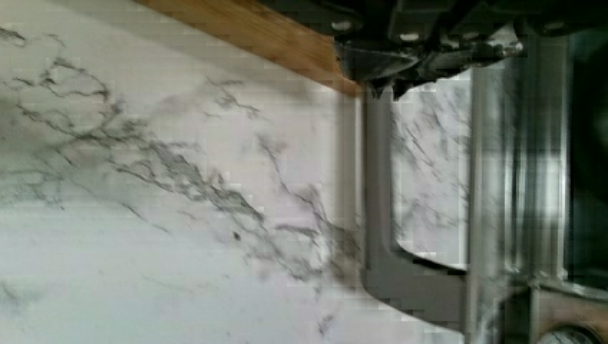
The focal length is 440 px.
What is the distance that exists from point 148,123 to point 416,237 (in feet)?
0.655

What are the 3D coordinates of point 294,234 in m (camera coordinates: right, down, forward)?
(-0.009, 0.037, 0.247)

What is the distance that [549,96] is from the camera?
0.350m

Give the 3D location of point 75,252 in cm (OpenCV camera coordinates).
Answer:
(-9.5, 3.5, 18.0)

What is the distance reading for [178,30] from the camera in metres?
0.205

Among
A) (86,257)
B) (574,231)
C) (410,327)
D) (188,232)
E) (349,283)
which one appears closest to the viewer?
(86,257)

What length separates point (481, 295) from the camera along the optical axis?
20.8 cm

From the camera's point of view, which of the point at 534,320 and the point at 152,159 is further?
the point at 534,320

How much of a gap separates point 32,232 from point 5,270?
0.016 metres

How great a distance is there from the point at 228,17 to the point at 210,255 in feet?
0.369

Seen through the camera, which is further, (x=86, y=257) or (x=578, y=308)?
(x=578, y=308)

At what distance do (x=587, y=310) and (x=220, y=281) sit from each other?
267mm

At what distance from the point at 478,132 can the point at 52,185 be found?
7.38 inches

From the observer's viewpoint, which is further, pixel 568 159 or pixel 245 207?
pixel 568 159

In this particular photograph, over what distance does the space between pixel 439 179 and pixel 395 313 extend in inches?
4.01

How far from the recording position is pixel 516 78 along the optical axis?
1.196 feet

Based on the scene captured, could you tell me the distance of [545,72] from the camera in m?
0.351

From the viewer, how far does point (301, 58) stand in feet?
0.749

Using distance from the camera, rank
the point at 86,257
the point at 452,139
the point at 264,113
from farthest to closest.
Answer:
1. the point at 452,139
2. the point at 264,113
3. the point at 86,257

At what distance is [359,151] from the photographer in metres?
0.277

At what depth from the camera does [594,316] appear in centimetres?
31.5

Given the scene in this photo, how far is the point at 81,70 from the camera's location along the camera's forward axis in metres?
0.180

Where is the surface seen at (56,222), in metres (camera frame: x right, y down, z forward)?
(-0.100, 0.022, 0.175)
